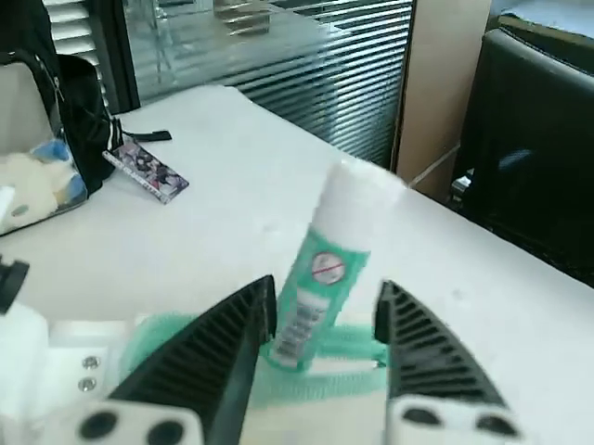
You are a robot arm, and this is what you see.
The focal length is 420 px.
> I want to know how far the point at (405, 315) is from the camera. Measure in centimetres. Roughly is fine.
12 cm
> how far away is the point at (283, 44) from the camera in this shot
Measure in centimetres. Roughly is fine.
91 cm
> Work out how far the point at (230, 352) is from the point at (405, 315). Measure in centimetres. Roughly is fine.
5 cm
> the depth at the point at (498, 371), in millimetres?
379 mm
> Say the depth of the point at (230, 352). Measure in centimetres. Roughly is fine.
10 cm
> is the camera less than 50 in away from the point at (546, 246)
Yes
